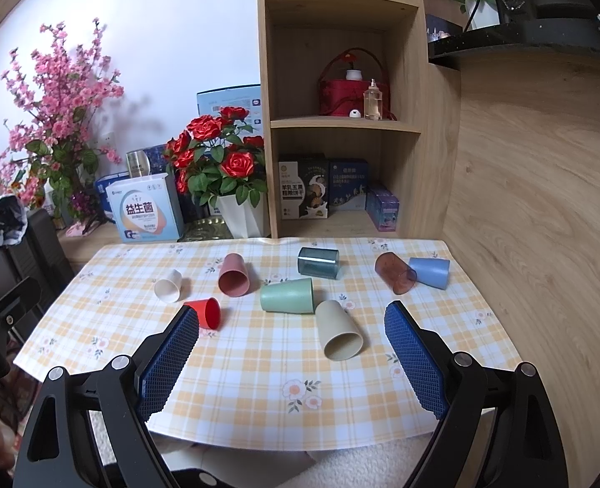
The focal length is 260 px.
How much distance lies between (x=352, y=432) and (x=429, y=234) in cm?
64.4

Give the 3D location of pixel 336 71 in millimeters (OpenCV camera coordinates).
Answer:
(134, -605, 756)

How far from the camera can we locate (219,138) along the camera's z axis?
578 mm

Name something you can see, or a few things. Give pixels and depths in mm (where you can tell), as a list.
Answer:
- beige cup (339, 330): 398 mm
- wood wall (544, 214)
- green cup (288, 295): 494 mm

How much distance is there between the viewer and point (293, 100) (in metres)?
0.850

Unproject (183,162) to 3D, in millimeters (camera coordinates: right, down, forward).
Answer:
(-287, -202, 571)

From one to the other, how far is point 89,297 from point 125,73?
93.5 centimetres

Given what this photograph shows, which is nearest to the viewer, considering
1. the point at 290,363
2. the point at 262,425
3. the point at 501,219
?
the point at 262,425

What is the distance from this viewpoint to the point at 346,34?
706mm

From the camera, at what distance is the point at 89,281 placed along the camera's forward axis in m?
0.590

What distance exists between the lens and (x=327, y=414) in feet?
1.088

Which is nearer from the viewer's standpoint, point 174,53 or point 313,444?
point 313,444

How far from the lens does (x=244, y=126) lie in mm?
633

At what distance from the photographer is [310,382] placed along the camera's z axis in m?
0.383

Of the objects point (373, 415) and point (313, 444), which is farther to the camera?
point (373, 415)

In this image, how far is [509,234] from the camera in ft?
1.423

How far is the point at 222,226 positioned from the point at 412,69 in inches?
32.69

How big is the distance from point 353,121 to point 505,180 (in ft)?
1.309
